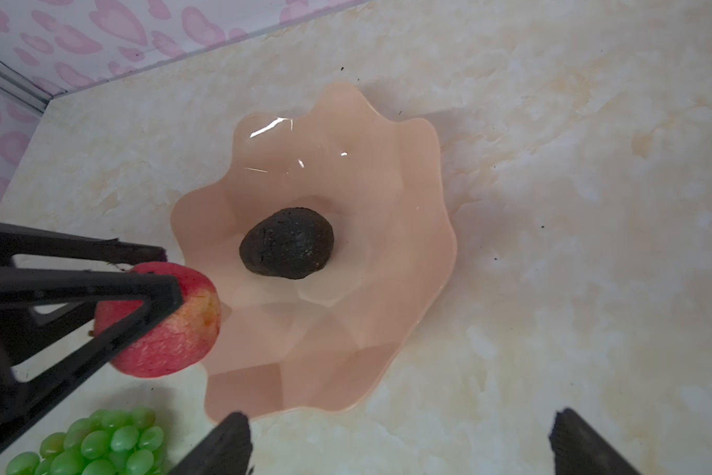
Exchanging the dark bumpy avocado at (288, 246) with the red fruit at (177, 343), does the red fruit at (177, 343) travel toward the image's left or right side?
Right.

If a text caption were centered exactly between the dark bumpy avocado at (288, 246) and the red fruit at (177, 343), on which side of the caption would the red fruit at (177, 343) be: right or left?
Left.

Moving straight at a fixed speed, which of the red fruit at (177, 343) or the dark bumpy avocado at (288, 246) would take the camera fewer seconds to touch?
The red fruit.

